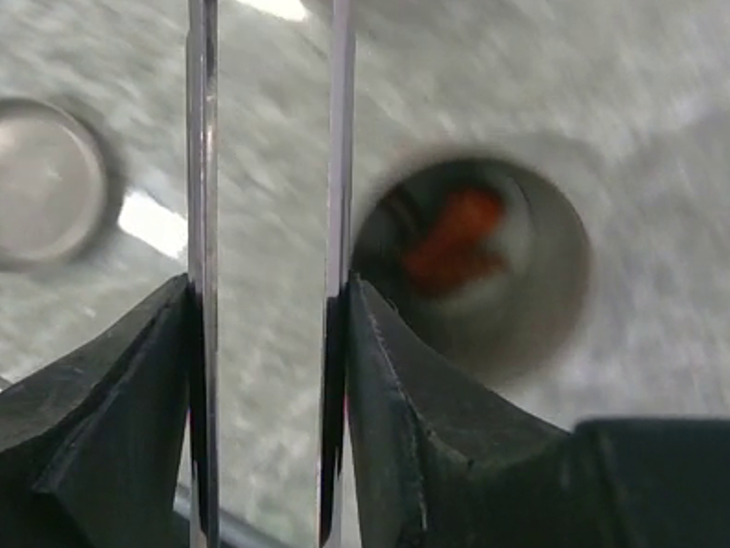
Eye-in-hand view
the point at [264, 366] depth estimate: 47.4 centimeters.
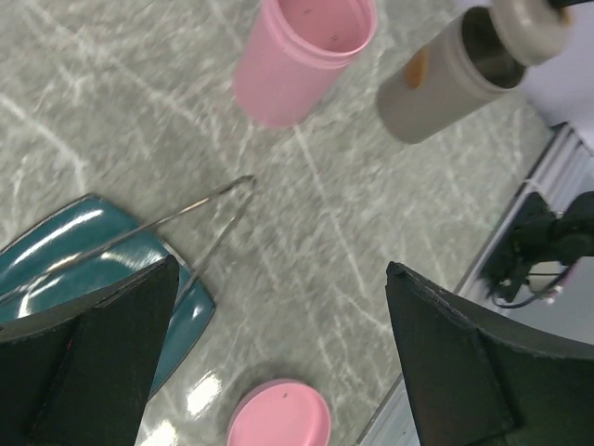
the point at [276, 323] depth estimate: 41.7 centimeters.
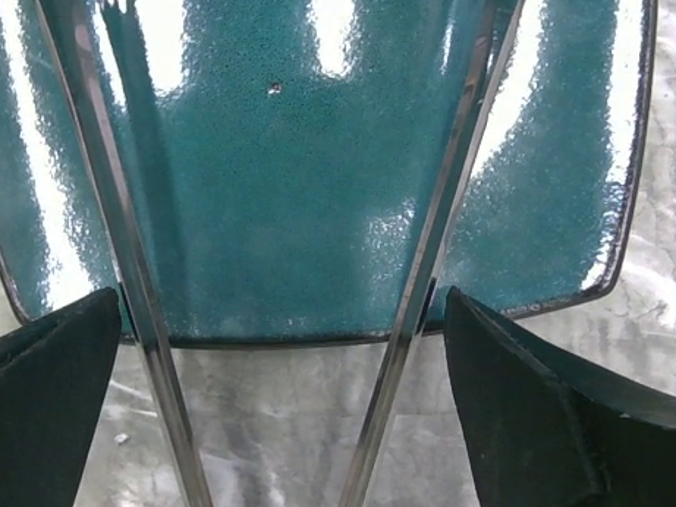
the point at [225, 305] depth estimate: 16.5 centimeters.
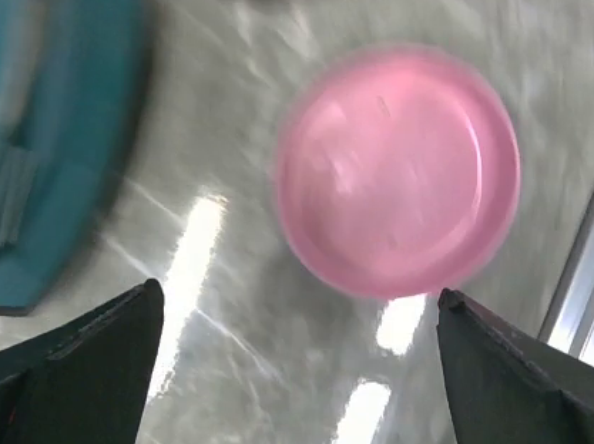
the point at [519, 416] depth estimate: 8.7 centimeters.
